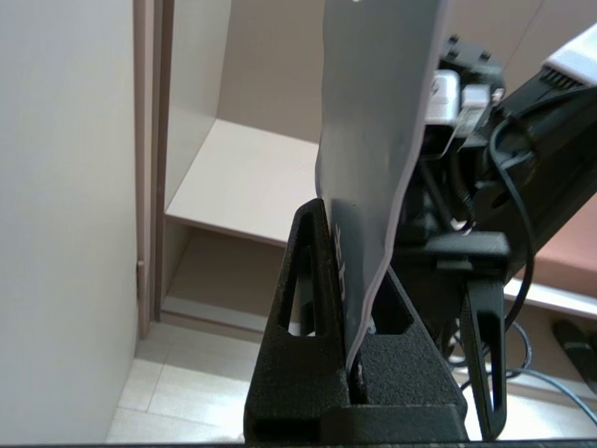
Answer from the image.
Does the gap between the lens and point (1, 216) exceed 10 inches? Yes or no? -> yes
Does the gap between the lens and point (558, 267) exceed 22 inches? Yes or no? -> yes
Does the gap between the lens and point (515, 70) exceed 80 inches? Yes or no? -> no
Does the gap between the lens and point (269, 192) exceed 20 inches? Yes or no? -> yes
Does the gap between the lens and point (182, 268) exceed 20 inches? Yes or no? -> yes
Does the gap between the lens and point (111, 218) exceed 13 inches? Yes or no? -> yes
